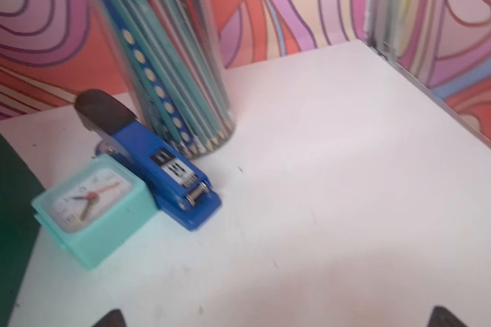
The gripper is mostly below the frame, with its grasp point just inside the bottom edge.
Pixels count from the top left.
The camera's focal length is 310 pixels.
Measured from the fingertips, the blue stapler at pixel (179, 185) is 0.140 m away.
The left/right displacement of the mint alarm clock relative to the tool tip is 0.126 m to the left.
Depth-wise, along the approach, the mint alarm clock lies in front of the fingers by 0.111 m.
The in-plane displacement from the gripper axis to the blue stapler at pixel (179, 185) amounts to 0.071 m to the left and 0.027 m down.
